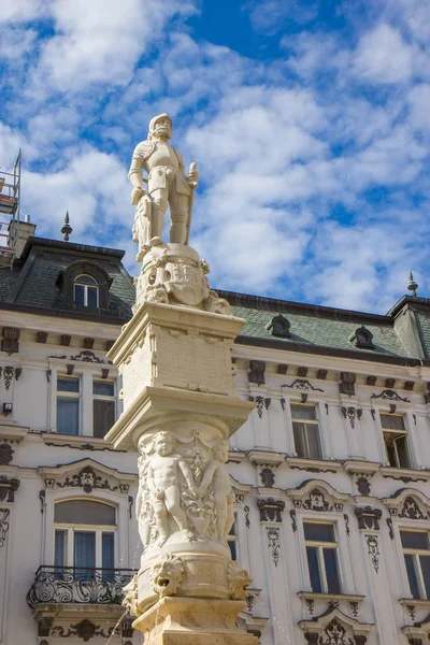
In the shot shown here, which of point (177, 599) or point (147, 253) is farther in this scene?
point (147, 253)

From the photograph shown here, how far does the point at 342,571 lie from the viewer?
69.6 ft

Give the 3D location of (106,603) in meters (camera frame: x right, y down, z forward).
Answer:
(-2.23, 5.82, 18.31)

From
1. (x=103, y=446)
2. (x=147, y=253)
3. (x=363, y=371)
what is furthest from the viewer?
(x=363, y=371)

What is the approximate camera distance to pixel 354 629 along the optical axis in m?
20.4

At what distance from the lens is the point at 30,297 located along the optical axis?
22.4 metres

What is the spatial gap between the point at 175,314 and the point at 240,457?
1274cm

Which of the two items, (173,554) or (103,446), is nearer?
(173,554)

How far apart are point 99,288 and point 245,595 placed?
1565cm

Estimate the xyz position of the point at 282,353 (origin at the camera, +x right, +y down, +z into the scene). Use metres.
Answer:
(1.79, 0.82, 23.58)

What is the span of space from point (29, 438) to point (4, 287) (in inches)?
185

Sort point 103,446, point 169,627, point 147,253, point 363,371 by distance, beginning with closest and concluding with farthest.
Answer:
1. point 169,627
2. point 147,253
3. point 103,446
4. point 363,371

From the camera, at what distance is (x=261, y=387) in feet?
75.3

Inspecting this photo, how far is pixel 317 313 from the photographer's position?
2675 centimetres

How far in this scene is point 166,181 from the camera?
10.8 meters

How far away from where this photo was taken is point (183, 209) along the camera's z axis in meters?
10.9

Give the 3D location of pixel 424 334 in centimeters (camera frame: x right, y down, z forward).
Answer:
(626, 37, 2652)

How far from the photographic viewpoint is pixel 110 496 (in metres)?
20.0

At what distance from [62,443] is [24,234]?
1077 cm

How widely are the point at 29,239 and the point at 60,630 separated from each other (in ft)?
34.9

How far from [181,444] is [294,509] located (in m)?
13.4

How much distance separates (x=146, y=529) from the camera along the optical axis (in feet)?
28.2
